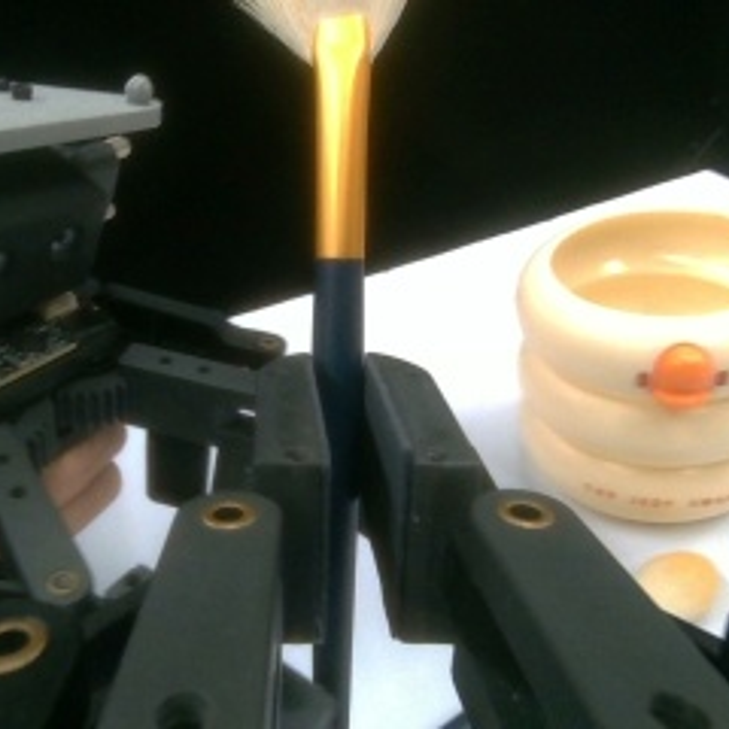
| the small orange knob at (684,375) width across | 2 cm. |
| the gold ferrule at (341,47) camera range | 8 cm. |
